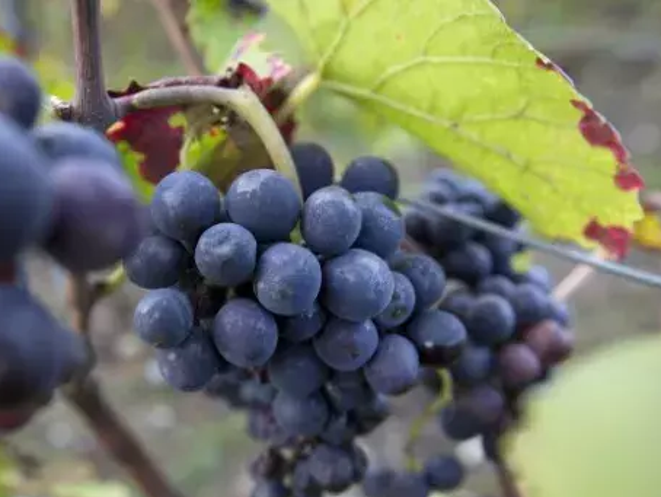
> What depth would a depth sensor at the camera report for the grape cluster near [489, 309]? [m]
0.374 metres.
> For the log: distance between the grape stem near [227, 101] and the grape cluster near [489, 309]? [m]
0.101 metres.
> what depth is the spot at pixel [558, 210] at
[m]
0.380 metres.
> Quick check: how far is the spot at pixel [530, 155] from the spot at pixel [543, 420]? [m]
0.106 metres.
